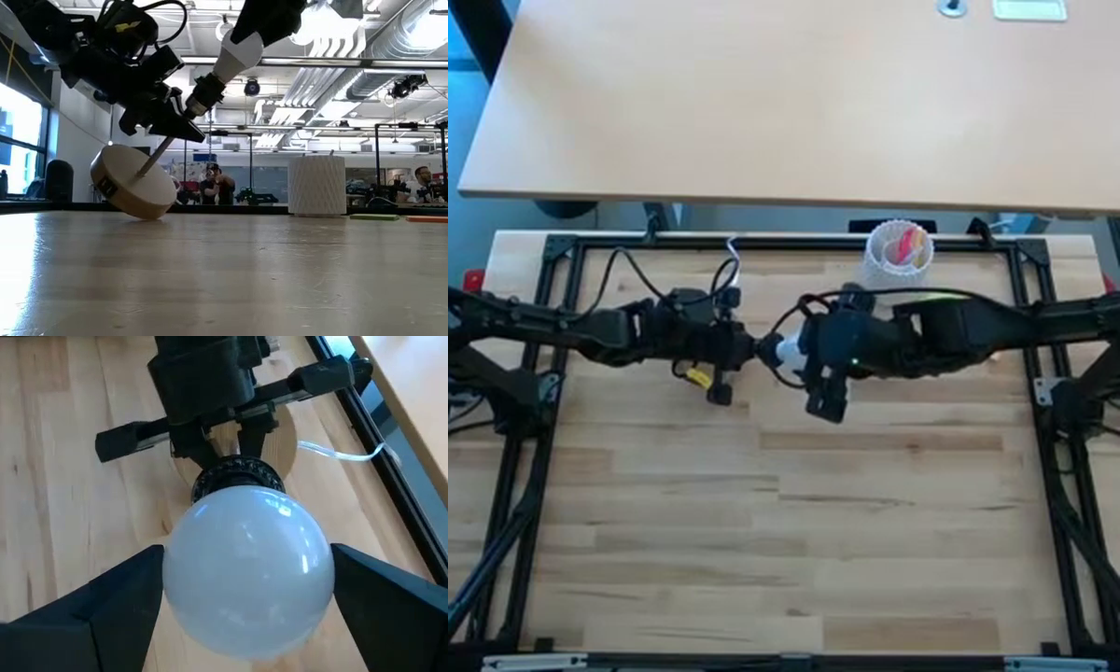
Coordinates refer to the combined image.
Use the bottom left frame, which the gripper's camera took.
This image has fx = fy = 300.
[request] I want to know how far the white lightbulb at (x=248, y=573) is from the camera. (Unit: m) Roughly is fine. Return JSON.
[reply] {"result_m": 0.09}
